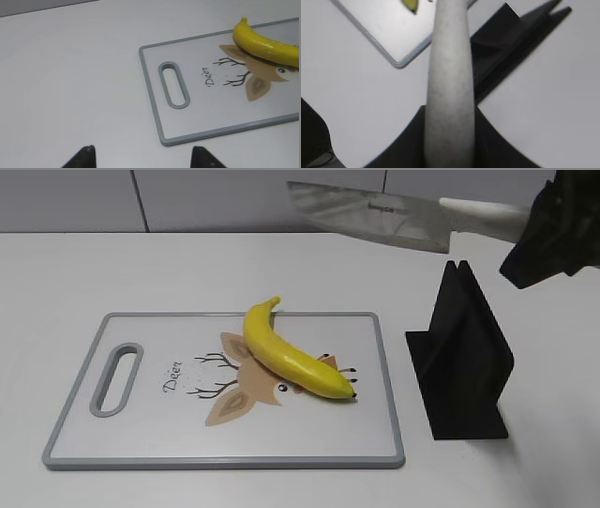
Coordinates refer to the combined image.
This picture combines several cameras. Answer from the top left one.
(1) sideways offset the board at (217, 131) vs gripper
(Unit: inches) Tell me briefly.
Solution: Just about 4.7 in to the right.
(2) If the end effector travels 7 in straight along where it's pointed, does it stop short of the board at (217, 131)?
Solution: yes
